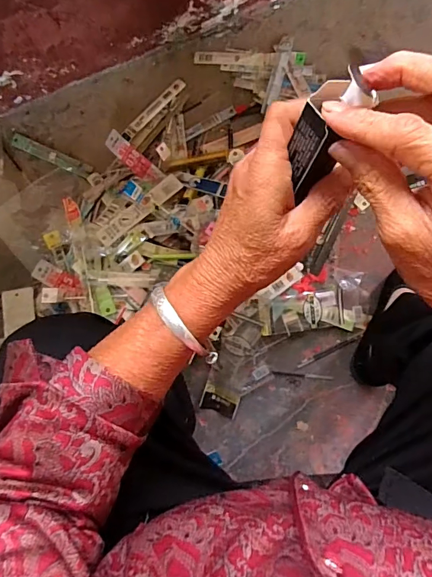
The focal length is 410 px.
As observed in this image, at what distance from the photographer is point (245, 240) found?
0.236 m

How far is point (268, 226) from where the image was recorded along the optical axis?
229 millimetres

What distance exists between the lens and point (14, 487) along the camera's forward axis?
0.243 meters

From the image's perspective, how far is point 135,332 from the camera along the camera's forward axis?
0.263 metres

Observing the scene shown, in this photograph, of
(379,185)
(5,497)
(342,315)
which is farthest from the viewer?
(342,315)

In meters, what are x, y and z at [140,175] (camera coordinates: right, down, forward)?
(-0.144, -0.216, 0.754)

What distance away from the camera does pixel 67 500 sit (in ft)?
0.815

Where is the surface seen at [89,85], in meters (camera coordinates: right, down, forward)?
(-0.253, -0.406, 0.775)

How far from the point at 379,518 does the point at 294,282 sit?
0.460m

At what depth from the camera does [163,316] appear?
0.858ft

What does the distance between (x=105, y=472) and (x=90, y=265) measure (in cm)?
51.1

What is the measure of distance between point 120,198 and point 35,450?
1.789 ft

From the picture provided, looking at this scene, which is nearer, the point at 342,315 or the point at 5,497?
the point at 5,497

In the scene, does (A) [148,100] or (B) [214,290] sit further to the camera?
(A) [148,100]

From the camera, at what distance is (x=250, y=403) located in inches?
28.72

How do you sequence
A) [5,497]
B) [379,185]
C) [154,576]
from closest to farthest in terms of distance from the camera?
[379,185], [154,576], [5,497]

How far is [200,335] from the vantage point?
0.851 feet

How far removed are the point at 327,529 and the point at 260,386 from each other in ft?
1.577

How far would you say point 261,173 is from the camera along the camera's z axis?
0.741ft

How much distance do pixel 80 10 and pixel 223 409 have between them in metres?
0.710

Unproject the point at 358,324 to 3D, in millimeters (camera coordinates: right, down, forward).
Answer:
(249, 60, 717)

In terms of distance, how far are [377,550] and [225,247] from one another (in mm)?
182

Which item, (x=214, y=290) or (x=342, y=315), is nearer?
(x=214, y=290)
